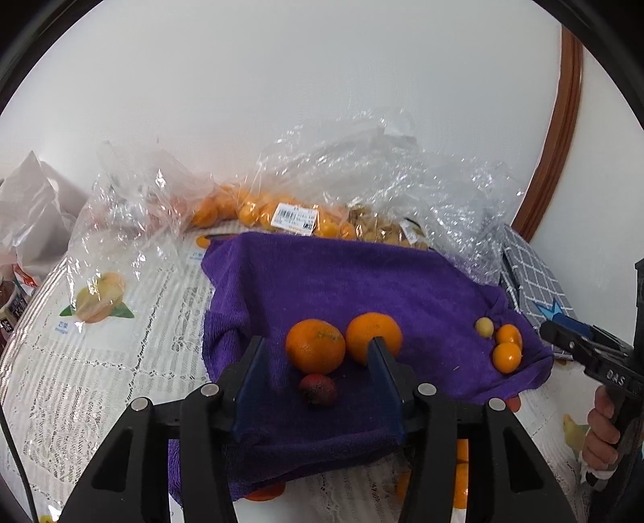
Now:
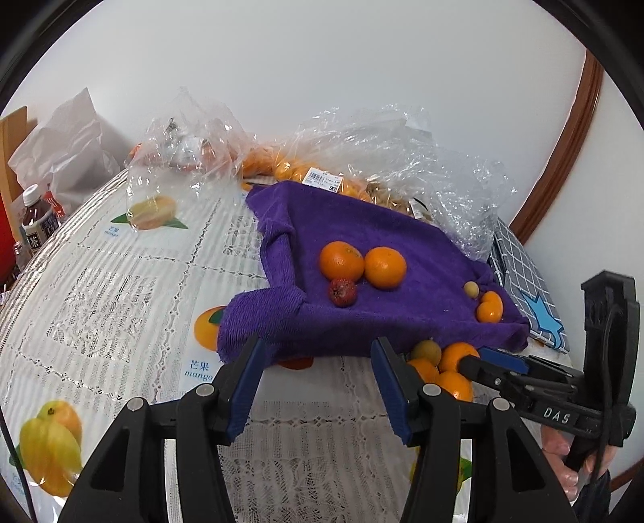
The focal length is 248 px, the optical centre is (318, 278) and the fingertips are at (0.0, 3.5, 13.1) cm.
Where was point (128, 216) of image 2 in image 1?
[72, 309]
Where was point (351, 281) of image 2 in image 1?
[326, 378]
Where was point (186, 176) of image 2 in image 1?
[130, 246]
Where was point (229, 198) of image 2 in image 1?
[182, 263]
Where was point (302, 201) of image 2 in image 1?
[265, 258]
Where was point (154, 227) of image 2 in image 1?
[100, 318]
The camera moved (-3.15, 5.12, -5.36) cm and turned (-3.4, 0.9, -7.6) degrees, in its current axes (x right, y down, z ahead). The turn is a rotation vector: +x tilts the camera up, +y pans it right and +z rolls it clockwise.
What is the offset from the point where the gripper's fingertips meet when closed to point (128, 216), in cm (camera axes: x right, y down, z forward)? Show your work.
Match in image 1: (72, 309)
Lens distortion: too large to triangulate
Depth by eye: about 18.6 cm
Right of the camera: about -18.8 cm
Down from the camera: about -6.2 cm
From the fingertips = (right, down, depth) - fingertips = (-18.8, -6.2, 18.6) - (0.0, 3.5, 13.1) = (-18.8, -9.7, 5.5) cm
Between the fingers? no
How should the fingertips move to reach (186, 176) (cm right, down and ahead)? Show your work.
Match in image 1: (130, 246)
Lens distortion: too large to triangulate
Depth by eye: about 24.6 cm
Right of the camera: about -15.7 cm
Down from the camera: about -12.2 cm
From the fingertips = (right, down, depth) - fingertips = (-15.7, -12.2, 24.6) - (0.0, 3.5, 13.1) = (-15.7, -15.7, 11.5) cm
Between the fingers? no
